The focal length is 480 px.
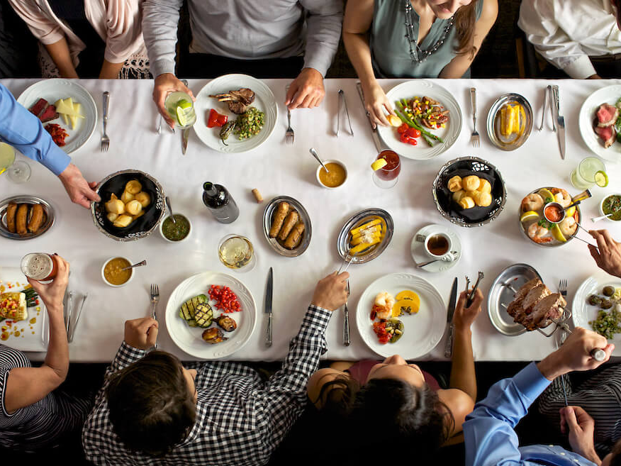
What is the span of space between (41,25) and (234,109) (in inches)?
46.2

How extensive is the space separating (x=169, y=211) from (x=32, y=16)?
1.31m

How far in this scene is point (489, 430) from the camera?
1.84 meters

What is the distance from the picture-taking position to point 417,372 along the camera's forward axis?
1.84 meters

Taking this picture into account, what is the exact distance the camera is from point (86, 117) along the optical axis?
215 centimetres

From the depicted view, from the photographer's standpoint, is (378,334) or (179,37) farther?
(179,37)

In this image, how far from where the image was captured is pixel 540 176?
6.79 feet

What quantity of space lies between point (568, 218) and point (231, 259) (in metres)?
1.40

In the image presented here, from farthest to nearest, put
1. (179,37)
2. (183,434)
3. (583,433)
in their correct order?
(179,37)
(583,433)
(183,434)

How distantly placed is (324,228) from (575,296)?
1061mm

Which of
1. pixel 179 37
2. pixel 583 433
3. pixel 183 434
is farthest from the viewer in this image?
pixel 179 37

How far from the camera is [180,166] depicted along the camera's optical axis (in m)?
2.11

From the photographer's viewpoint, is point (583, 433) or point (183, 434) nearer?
point (183, 434)

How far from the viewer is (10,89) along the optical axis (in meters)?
2.17

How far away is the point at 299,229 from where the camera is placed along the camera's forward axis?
6.57 ft

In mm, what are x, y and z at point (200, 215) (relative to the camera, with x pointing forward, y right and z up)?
(2044, -472, 74)

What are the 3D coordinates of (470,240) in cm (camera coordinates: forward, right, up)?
(202, 68, -3)

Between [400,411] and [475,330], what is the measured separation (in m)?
0.50

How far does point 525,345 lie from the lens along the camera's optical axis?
1950mm

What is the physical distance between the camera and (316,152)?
2.13m

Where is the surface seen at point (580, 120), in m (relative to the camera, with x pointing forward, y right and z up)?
(2.08, 1.19, 0.49)

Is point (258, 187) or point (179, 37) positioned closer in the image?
point (258, 187)

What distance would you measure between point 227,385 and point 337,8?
189cm
